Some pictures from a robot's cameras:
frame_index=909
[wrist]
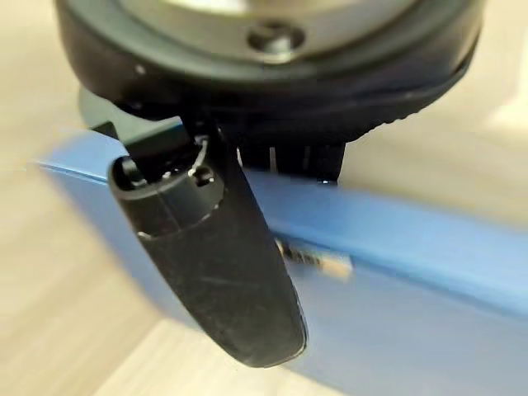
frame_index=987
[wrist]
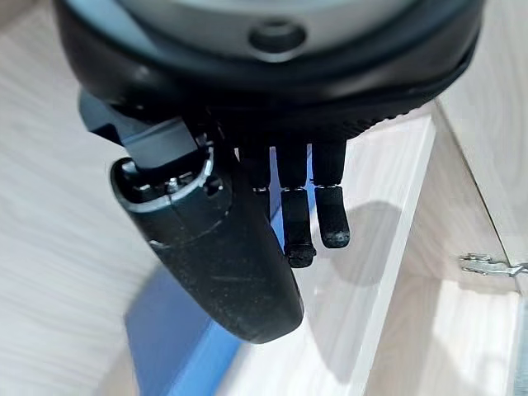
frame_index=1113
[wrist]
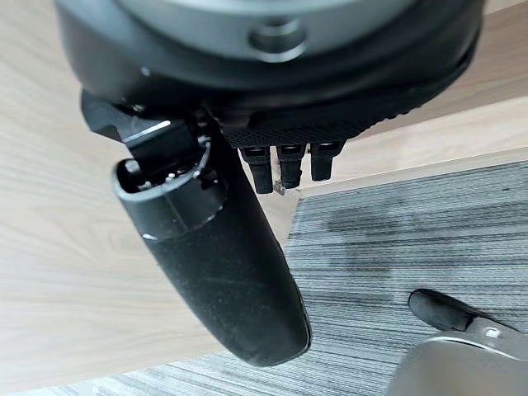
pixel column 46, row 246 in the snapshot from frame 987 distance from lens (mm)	312
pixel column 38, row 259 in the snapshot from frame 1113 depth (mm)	293
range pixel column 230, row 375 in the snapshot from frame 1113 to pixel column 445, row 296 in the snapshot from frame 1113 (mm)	627
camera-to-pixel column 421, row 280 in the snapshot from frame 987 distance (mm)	448
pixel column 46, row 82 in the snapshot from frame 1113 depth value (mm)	274
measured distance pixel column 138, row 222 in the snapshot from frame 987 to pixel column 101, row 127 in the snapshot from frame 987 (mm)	23
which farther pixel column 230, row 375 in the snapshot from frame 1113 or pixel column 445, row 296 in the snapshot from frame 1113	pixel column 230, row 375 in the snapshot from frame 1113
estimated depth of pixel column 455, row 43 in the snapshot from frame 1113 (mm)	52
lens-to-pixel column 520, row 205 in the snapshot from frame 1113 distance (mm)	500
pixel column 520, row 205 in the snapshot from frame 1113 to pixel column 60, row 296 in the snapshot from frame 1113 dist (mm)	818
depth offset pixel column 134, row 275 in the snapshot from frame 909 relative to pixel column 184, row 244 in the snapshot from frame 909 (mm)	161
